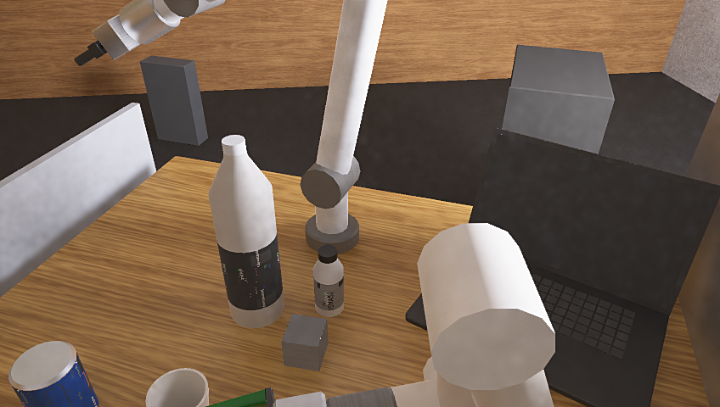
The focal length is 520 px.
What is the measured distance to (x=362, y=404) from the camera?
0.463 metres

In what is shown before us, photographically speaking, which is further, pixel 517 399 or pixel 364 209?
pixel 364 209

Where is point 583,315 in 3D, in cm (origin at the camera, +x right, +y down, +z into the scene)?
(35.9, 17.9, 83.2)

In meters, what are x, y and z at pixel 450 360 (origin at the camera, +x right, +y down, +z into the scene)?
(0.056, 0.098, 0.321)

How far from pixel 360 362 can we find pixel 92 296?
0.474 meters

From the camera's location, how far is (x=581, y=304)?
851 millimetres

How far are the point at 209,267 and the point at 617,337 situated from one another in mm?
690

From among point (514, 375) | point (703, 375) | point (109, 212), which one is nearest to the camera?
point (514, 375)

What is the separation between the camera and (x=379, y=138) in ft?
9.698

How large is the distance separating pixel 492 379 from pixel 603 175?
0.627 metres

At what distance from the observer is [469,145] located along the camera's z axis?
289.5cm

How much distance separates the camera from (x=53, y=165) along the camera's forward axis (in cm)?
103.1

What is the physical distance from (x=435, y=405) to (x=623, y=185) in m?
0.560

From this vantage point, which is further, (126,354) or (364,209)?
(364,209)

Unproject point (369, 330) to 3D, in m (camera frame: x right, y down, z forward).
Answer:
(0.015, 0.201, 0.819)

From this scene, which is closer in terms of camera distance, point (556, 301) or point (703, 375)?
point (703, 375)

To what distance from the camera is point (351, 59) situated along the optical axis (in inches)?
30.00

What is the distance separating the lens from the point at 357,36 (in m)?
0.739

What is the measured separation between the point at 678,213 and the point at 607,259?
5.07 inches

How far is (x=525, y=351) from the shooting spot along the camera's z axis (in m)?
0.317

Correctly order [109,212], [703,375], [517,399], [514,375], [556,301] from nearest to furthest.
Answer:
[514,375], [517,399], [703,375], [556,301], [109,212]

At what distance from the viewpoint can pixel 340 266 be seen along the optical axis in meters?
0.805

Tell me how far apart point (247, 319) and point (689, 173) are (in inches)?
32.04
